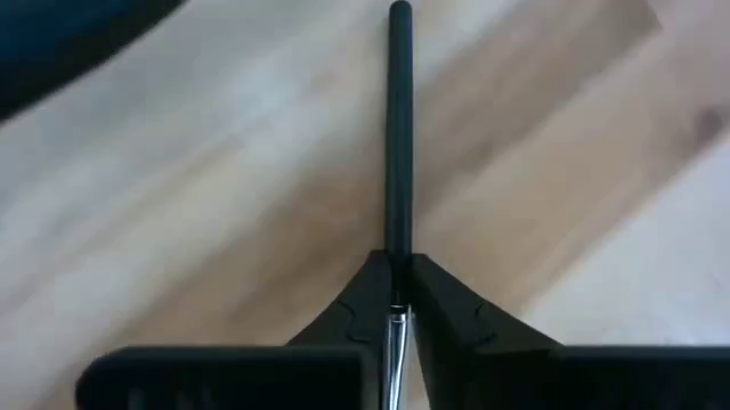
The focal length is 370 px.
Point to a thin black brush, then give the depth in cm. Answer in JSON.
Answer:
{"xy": [397, 136], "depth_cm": 10.2}

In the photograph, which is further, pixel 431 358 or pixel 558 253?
pixel 558 253

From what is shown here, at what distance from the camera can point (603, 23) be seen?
0.359ft

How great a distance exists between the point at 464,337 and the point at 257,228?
61 millimetres

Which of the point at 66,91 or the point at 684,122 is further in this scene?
the point at 684,122

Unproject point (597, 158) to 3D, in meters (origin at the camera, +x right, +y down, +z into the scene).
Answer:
(0.070, -0.015, 0.112)

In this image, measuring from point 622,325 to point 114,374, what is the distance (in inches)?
5.35

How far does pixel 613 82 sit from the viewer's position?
111 millimetres

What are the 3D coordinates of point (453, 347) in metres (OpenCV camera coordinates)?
(0.016, 0.025, 0.067)

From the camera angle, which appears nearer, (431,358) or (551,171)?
(431,358)

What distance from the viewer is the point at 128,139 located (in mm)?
93

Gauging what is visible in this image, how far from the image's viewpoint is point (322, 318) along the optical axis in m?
0.068

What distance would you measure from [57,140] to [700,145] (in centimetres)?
18.5

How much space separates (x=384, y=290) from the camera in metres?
0.080

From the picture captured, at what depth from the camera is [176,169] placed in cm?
9.6

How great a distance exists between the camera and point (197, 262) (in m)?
0.098

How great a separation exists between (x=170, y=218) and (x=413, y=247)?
0.217 ft

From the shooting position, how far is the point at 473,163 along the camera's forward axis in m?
0.107
